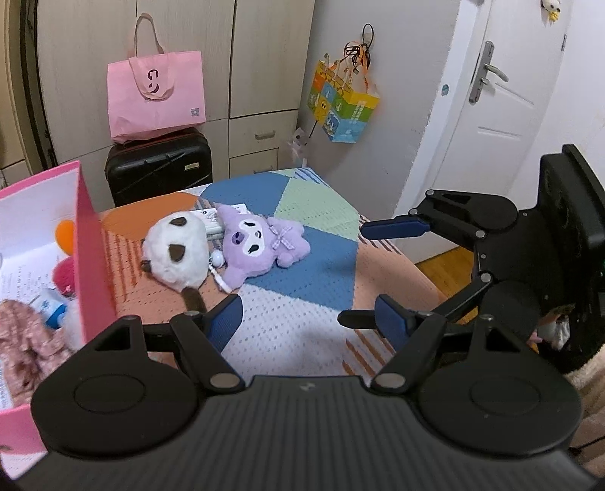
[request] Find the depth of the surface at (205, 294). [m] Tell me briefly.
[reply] The camera is 0.285 metres from the surface at (205, 294).
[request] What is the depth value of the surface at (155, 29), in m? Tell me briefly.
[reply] 0.627 metres.
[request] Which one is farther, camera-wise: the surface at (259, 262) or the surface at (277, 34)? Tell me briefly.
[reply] Farther: the surface at (277, 34)
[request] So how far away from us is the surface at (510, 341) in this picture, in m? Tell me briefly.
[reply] Roughly 0.065 metres.
